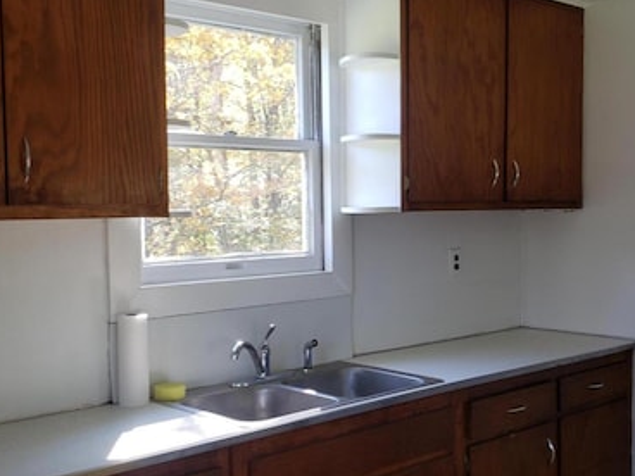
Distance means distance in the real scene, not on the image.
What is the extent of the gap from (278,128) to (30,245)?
101 cm

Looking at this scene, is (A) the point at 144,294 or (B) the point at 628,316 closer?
(A) the point at 144,294

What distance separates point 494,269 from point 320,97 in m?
1.19

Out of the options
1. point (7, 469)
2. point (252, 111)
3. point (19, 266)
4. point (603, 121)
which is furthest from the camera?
point (603, 121)

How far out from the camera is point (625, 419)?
11.1 feet

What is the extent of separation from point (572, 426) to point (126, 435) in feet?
5.73

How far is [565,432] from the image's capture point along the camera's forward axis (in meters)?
3.09

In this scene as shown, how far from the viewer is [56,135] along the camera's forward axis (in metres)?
2.10

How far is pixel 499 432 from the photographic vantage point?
2.85m

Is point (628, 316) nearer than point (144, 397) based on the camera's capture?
No

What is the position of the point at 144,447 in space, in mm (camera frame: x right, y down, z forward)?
(-411, 500, 2041)

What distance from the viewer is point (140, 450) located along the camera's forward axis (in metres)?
2.01

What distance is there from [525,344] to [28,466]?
2091 millimetres

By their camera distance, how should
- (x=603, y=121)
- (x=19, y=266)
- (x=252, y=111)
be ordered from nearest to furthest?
(x=19, y=266) → (x=252, y=111) → (x=603, y=121)

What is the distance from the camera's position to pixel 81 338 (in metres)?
2.48

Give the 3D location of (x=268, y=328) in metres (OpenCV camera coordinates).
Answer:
(-0.17, 0.31, 2.90)

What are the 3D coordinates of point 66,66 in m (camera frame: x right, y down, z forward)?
(-0.60, -0.41, 2.12)

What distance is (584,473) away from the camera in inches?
126

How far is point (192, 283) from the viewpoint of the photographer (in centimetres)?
273

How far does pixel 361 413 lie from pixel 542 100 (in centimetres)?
164

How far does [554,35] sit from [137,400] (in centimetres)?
220

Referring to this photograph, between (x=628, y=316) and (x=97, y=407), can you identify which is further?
(x=628, y=316)

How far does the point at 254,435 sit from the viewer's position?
215 centimetres
